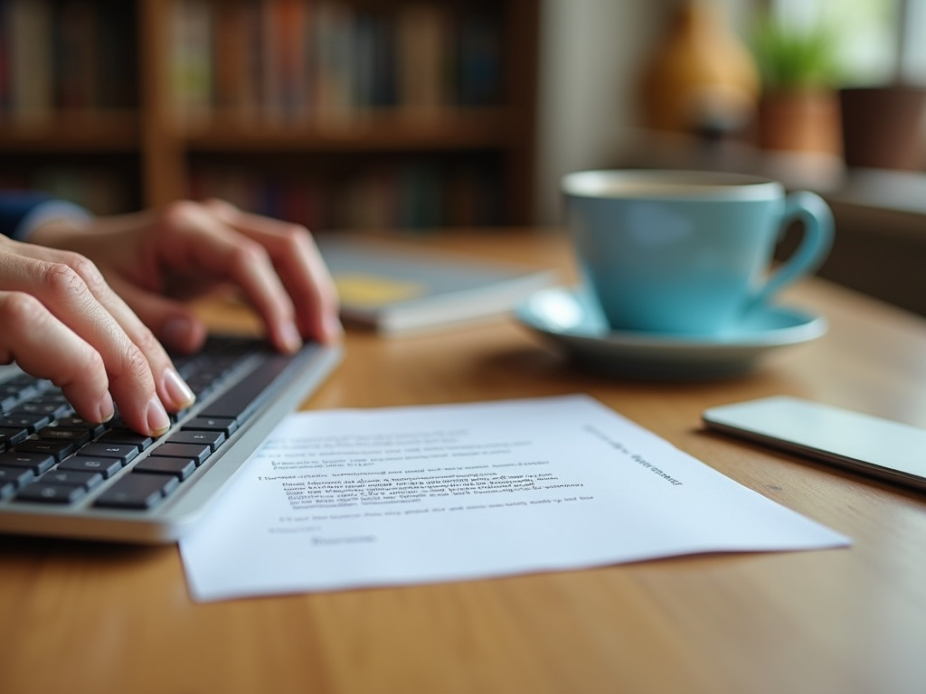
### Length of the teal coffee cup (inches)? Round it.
5

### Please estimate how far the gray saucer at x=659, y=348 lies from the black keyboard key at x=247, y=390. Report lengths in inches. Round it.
8

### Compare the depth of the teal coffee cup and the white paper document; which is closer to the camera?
white paper document

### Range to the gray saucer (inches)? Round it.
28

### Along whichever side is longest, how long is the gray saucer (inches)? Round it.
6

